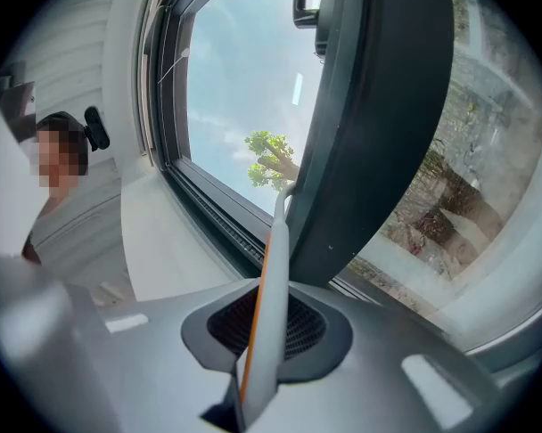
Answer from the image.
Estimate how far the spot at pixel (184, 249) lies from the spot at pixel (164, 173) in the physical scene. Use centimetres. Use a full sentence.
The vector from the spot at pixel (164, 173) to the spot at pixel (184, 249) has a length of 51.2 cm.

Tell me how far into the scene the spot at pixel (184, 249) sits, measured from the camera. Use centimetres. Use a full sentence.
The spot at pixel (184, 249) is at a depth of 33.2 cm.

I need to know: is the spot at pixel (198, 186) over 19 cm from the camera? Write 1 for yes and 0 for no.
1

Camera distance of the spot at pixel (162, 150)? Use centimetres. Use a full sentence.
The depth at the spot at pixel (162, 150) is 51.9 cm.

